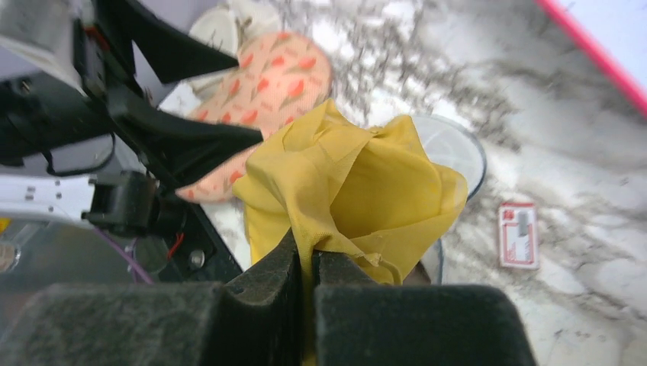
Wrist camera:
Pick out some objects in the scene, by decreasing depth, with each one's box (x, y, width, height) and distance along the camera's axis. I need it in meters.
- orange patterned oven mitt: [176, 32, 156, 171]; 0.498 m
- clear glass bowl: [411, 114, 76, 170]; 0.432 m
- white pink-edged board: [498, 202, 41, 67]; 0.360 m

